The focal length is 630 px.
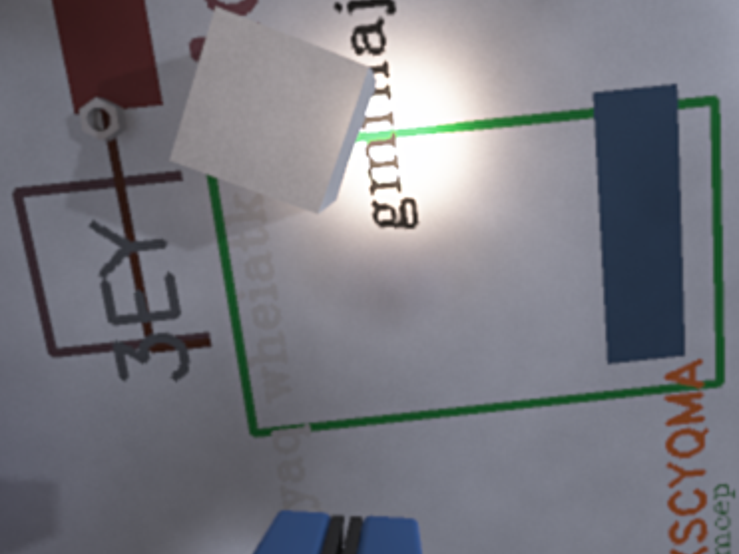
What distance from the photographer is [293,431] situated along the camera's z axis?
195 mm

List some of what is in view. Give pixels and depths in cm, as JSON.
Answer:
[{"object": "block", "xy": [273, 112], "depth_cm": 14.2}, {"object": "nut", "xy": [90, 120], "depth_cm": 17.7}]

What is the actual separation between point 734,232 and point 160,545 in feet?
0.648

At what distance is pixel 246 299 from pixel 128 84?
6.6 cm

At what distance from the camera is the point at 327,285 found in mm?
185

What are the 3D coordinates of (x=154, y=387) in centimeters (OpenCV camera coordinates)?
(-6.3, 3.2, 19.5)

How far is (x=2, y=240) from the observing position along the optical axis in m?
0.189

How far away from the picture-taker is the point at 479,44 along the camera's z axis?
0.551 feet

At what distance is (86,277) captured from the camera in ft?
0.622

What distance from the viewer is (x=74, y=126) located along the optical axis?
181 mm

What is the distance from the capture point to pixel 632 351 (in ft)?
0.599

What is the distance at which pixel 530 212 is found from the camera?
0.176 m

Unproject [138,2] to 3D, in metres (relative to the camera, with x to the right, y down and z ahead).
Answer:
(-0.060, -0.073, 0.173)
